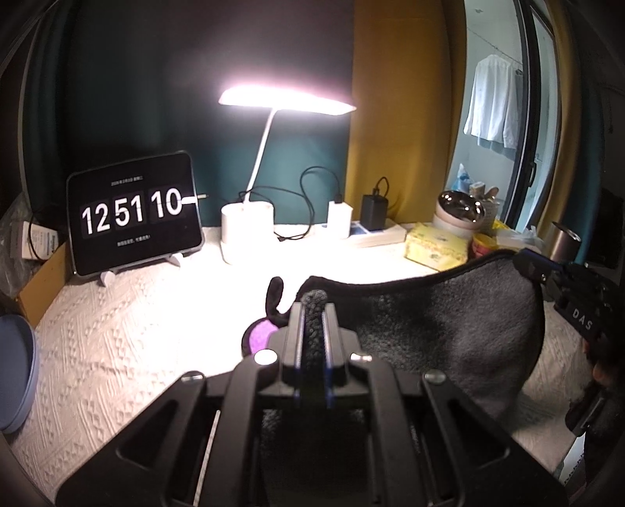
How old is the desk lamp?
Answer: The photo can't show how old the lamp is.
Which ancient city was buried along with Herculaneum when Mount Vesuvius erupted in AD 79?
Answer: Pompeii was buried along with Herculaneum in that eruption.
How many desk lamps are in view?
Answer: Just one.
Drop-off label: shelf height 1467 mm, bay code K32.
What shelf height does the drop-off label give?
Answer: The label gives a shelf height of 1467 mm.
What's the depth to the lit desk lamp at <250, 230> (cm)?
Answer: 40.3
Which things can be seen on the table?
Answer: There is a tablet showing the time, a white desk lamp, a power strip with chargers, a yellow patterned packet and a dark grey cloth, among other things.
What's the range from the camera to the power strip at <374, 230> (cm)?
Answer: 47.5
